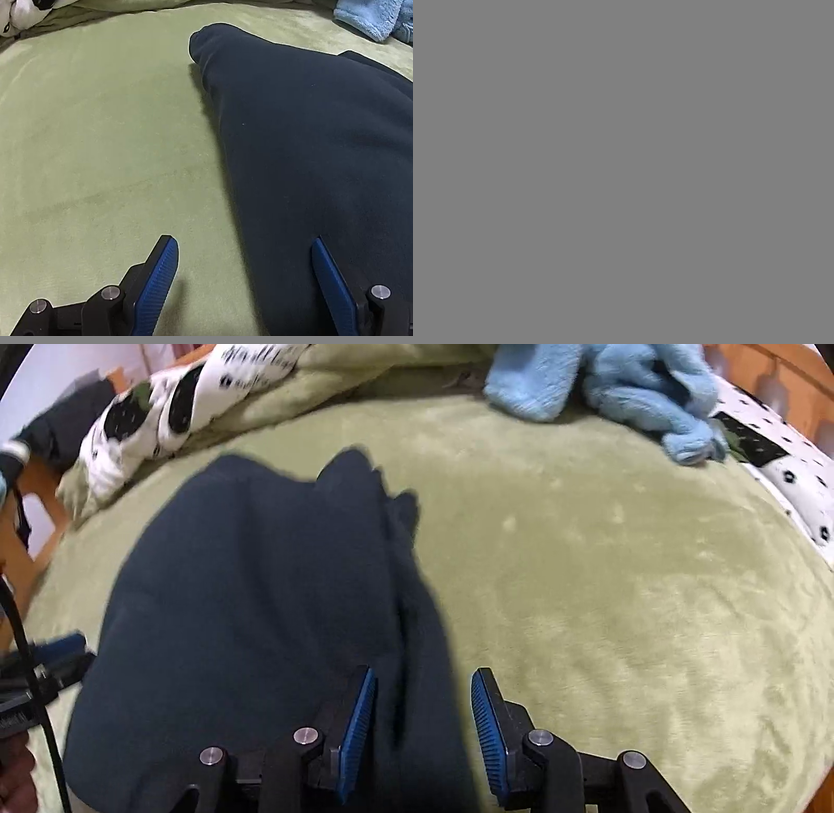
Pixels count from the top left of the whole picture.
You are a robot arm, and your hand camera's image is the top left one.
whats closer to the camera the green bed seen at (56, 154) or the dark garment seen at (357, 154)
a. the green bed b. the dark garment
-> b. the dark garment
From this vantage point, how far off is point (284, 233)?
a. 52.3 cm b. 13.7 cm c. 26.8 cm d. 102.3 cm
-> b. 13.7 cm
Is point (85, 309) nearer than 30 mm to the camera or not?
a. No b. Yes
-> a. No
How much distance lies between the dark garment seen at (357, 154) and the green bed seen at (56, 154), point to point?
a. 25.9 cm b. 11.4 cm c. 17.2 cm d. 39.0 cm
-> a. 25.9 cm
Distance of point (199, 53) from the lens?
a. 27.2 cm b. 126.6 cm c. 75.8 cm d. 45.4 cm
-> a. 27.2 cm
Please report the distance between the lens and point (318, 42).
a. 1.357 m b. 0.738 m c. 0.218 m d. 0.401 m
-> d. 0.401 m
